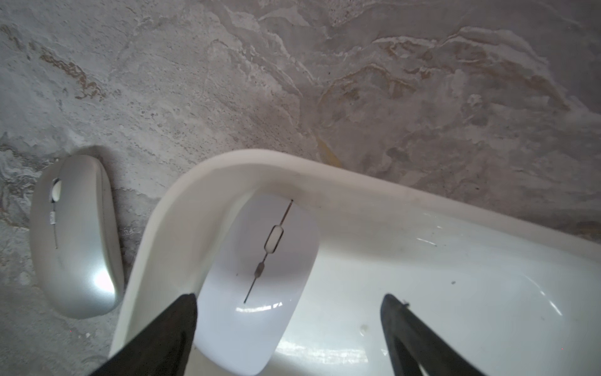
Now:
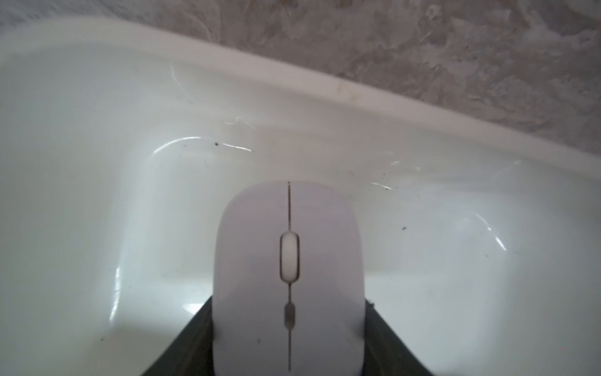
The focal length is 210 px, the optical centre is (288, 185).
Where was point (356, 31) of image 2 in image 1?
[407, 119]
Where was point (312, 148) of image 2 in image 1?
[370, 209]
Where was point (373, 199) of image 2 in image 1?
[423, 255]
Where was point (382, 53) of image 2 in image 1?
[430, 134]
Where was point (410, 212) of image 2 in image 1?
[459, 269]
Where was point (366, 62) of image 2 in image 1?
[416, 142]
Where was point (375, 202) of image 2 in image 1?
[425, 258]
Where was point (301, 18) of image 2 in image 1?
[363, 110]
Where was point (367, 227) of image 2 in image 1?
[417, 279]
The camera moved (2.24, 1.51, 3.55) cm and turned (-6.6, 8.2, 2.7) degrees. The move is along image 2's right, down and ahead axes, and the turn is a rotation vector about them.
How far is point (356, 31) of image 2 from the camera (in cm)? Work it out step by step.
In image 1: (407, 119)
Lens distortion: small, but non-square pixels can throw off triangulation
Depth by eye: about 11.6 cm
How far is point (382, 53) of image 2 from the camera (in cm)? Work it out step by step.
In image 1: (430, 134)
Lens distortion: small, but non-square pixels can throw off triangulation
Depth by eye: about 11.8 cm
